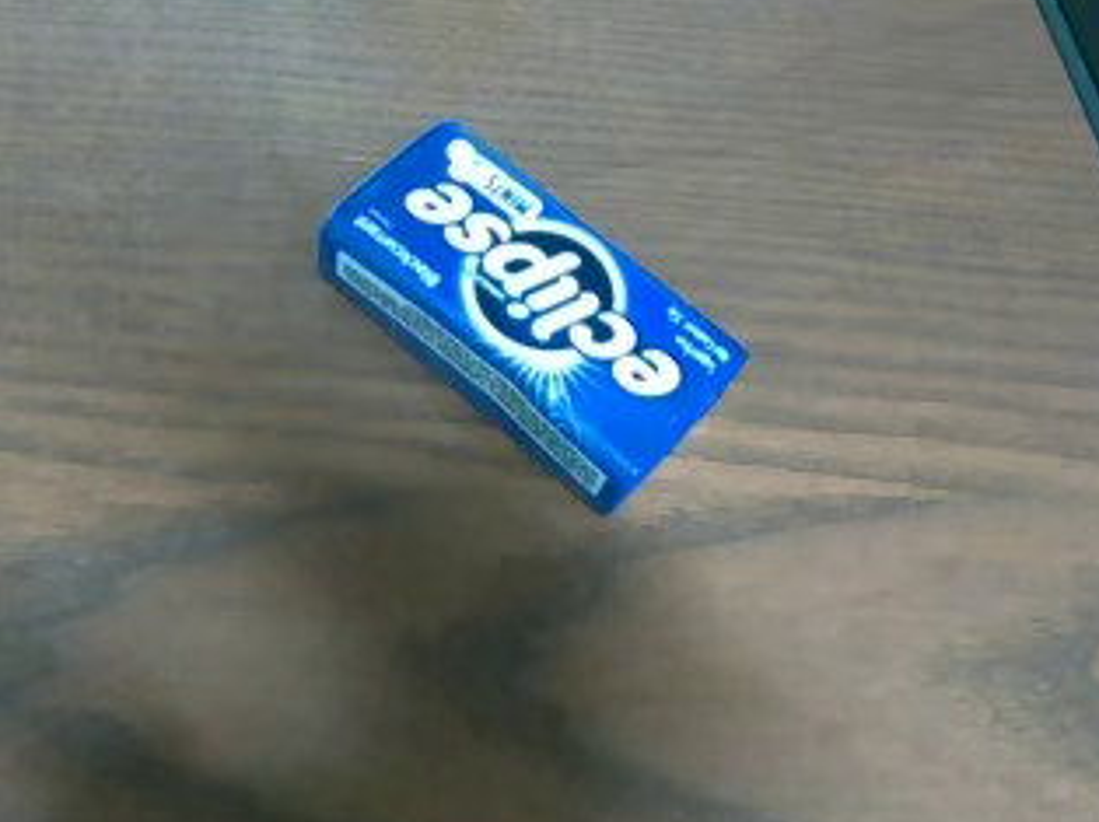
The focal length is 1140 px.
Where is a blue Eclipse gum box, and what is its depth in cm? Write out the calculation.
Location: (516, 302)
Edges: (373, 175), (681, 439)
Span in pixels = sqrt((681 - 373)**2 + (439 - 175)**2) = 406 px
Real span ~ 7.7 cm
Distance from the camera = focal length * real span / span in pixels = 1140 * 7.7 / 406 = 21.6 cm
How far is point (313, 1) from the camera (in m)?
0.261
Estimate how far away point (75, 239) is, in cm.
23.4
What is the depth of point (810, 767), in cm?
20.6
